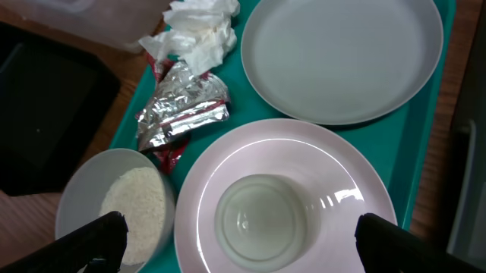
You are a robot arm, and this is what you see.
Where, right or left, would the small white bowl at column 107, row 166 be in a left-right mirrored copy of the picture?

right

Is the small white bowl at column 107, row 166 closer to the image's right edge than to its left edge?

no

